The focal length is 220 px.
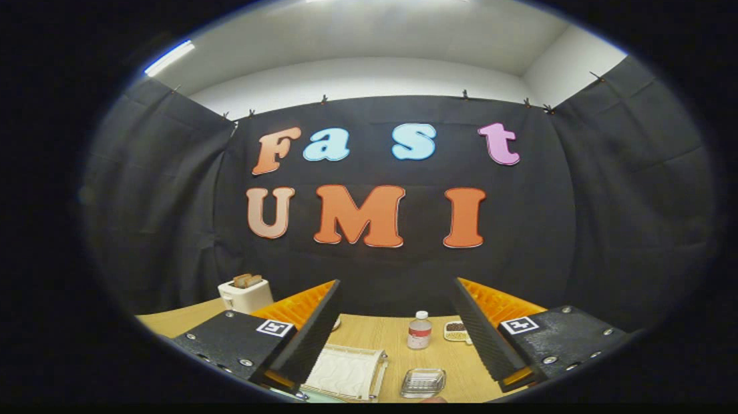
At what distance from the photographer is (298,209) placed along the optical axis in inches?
35.71

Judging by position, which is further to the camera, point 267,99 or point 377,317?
point 267,99

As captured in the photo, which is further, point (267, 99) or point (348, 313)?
point (267, 99)

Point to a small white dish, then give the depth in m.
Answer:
(455, 331), 0.589 m

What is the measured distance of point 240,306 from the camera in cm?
54.7

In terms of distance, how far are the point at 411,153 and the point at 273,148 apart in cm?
68.6

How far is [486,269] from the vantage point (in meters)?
0.72

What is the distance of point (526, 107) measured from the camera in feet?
2.69

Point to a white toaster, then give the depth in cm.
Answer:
(246, 295), 59.7 cm

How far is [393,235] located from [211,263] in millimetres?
943

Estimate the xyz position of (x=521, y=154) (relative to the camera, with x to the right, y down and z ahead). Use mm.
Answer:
(676, -276, 780)

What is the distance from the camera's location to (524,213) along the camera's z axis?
73.5 centimetres

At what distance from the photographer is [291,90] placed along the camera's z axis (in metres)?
1.57

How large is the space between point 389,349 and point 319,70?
2.31 metres

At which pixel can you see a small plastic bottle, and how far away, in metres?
[419, 331], 0.477 metres

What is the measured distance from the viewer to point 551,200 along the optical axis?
2.354 ft

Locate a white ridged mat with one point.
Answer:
(349,373)

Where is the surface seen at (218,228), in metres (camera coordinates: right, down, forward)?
(-0.791, 0.124, 0.940)

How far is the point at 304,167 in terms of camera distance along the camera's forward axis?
0.94m

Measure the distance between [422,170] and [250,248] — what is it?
904mm

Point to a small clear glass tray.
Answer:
(423, 382)

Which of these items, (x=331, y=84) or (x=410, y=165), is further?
(x=331, y=84)
